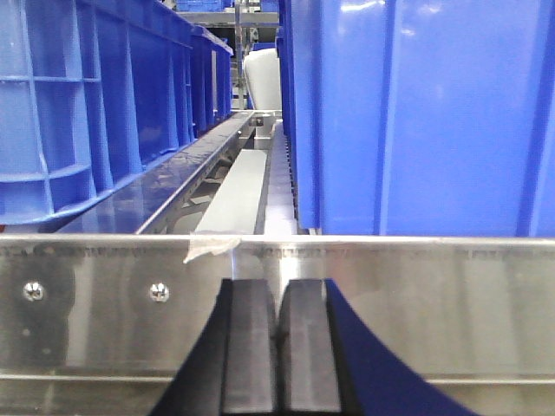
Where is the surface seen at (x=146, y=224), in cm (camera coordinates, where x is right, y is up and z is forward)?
(-8.2, -2.0, 26.7)

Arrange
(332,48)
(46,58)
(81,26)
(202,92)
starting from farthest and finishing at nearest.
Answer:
(202,92) > (81,26) > (46,58) > (332,48)

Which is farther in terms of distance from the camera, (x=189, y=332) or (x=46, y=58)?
(x=46, y=58)

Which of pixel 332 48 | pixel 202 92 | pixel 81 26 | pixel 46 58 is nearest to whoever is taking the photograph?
pixel 332 48

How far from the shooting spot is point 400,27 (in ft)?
0.63

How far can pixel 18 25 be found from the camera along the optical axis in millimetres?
219

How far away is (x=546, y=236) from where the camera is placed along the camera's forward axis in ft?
0.71

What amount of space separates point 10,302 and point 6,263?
0.69 inches

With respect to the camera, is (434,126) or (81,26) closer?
(434,126)

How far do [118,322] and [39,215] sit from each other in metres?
0.08

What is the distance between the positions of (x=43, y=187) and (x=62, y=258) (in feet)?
0.16

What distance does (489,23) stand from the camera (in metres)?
0.19

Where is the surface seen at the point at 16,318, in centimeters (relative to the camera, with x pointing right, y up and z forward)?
(-12.0, -5.8, 19.9)

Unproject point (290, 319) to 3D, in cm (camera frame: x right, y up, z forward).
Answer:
(0.3, -2.7, 9.1)

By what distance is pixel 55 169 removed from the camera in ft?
0.81

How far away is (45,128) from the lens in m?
0.24

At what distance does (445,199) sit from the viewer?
220mm

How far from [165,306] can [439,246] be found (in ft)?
0.44

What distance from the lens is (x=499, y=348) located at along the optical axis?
20.2cm

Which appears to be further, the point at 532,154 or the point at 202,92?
the point at 202,92

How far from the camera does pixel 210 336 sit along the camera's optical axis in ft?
0.28

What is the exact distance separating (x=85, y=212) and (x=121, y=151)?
0.08m

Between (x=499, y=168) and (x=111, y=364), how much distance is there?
0.21 m
